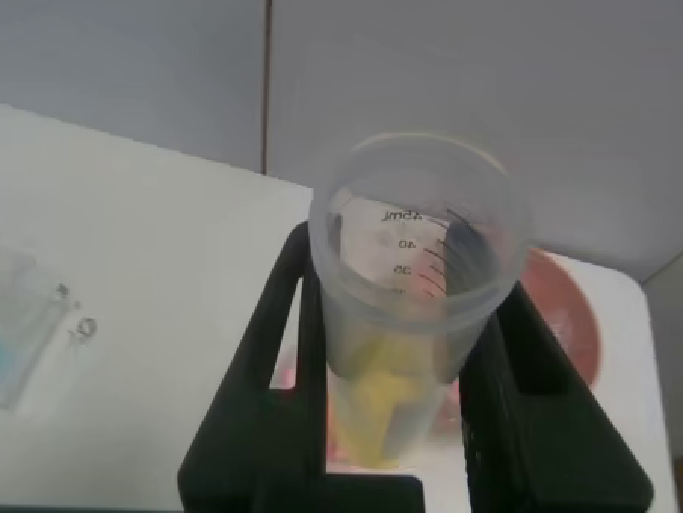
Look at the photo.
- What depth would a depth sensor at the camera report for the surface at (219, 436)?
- around 7.2 cm
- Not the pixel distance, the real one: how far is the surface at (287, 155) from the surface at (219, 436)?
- around 39.7 cm
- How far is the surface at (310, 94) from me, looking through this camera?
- around 38.9 cm
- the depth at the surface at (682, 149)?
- around 35.3 cm
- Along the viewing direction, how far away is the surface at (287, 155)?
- around 44.9 cm
